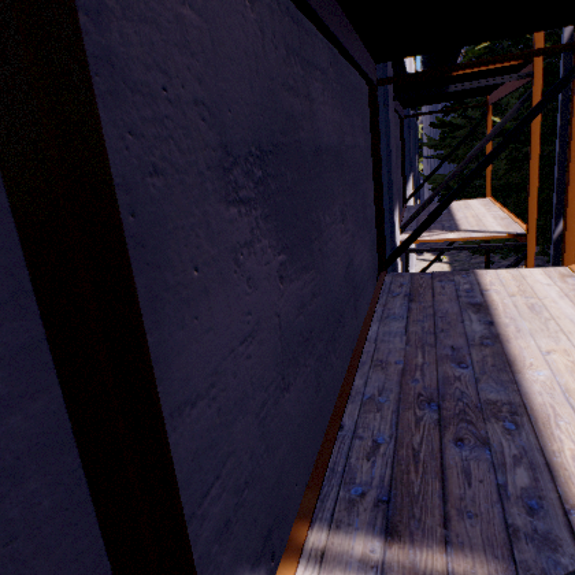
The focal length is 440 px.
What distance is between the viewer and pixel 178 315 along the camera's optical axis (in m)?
1.06

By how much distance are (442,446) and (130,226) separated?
177 centimetres

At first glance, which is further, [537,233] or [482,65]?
[537,233]

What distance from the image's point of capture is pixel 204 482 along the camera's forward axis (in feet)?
3.83

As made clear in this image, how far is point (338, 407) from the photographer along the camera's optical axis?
2.42m

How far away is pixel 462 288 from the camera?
4221mm

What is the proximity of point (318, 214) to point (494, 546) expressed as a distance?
1.71 metres

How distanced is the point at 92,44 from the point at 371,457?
1.89m

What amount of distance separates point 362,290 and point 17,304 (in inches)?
143

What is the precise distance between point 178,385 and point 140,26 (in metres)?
0.82

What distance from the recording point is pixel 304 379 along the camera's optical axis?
2.14 meters

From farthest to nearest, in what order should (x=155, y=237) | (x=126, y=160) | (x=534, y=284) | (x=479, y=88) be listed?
(x=479, y=88)
(x=534, y=284)
(x=155, y=237)
(x=126, y=160)

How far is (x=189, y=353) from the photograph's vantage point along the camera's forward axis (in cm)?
111

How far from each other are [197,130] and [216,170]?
14 cm

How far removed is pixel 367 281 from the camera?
448cm

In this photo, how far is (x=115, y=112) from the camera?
33.8 inches

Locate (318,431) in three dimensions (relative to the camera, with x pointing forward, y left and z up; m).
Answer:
(2.38, -0.16, -0.78)

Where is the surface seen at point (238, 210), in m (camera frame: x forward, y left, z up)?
(1.43, 0.16, 0.25)

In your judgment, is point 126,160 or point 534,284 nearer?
point 126,160

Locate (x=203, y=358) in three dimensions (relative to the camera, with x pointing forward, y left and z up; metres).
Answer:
(1.18, 0.23, -0.19)

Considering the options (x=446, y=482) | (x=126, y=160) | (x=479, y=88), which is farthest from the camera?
(x=479, y=88)

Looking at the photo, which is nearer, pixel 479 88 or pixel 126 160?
pixel 126 160

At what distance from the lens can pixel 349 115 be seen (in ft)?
12.0
